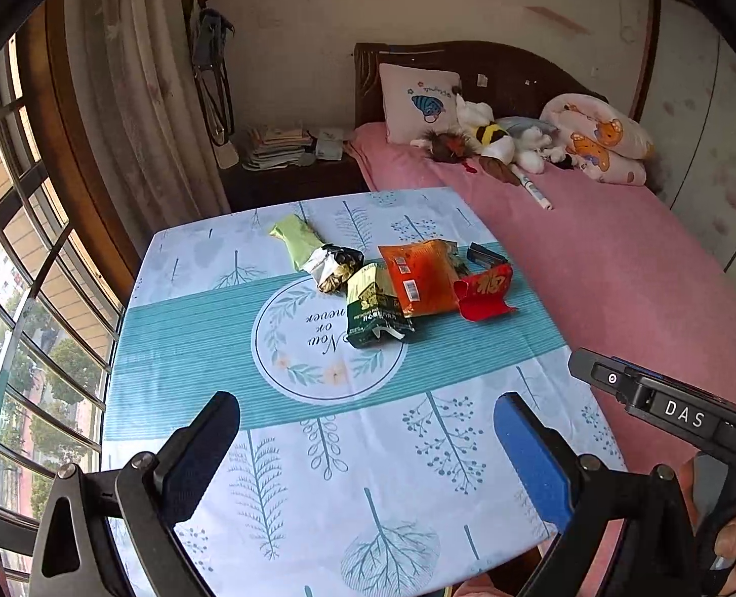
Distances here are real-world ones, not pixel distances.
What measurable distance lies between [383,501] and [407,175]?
3.088ft

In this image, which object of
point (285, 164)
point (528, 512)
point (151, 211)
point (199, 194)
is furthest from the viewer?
point (285, 164)

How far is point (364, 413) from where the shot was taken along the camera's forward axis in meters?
0.328

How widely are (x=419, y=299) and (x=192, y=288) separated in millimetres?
351

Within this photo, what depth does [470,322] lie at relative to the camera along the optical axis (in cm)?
41.3

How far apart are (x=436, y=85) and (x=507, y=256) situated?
3.391 ft

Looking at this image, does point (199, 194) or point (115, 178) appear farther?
point (199, 194)

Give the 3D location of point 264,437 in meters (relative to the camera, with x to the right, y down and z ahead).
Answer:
(-0.113, 0.152, 0.304)

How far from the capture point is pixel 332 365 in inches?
14.48

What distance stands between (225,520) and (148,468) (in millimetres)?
269

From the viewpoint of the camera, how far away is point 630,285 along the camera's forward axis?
2.238 ft

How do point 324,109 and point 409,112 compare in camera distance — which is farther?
point 324,109

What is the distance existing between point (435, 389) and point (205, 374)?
0.937 ft

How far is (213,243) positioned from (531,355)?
556 mm

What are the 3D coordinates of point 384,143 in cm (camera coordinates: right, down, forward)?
(6.6, -61.3, 112.3)

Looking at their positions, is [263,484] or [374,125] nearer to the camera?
[263,484]

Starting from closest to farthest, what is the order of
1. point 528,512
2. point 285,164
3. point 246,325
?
point 528,512 < point 246,325 < point 285,164

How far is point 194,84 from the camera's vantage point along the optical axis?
0.715m

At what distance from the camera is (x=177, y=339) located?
381 millimetres

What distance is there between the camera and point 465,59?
1.129 meters

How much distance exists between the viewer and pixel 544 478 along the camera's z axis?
0.226 feet

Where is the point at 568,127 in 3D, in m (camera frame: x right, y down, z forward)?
(1.089, -0.939, 1.238)

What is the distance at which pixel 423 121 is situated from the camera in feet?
3.635
